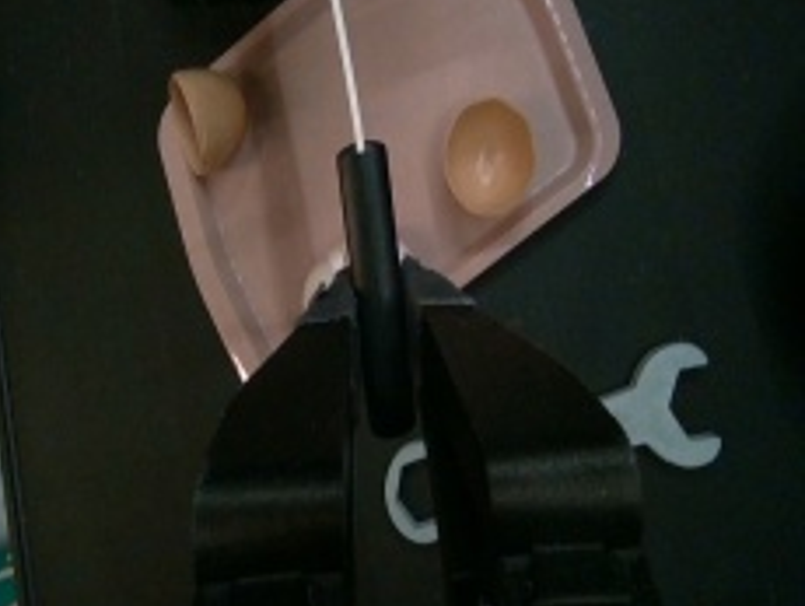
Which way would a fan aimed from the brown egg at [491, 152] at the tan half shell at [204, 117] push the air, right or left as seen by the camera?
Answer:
Left
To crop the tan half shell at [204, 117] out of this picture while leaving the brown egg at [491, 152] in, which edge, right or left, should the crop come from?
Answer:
Left
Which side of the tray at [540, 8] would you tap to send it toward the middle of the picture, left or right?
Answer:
Right
